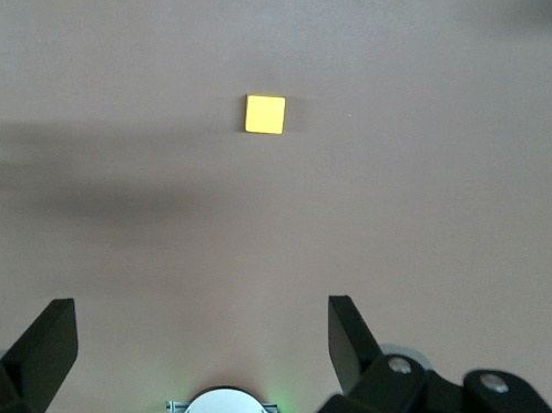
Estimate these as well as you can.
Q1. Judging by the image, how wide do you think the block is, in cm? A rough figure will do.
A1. Approximately 6 cm.

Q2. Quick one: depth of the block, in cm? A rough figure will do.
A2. About 58 cm from the camera.

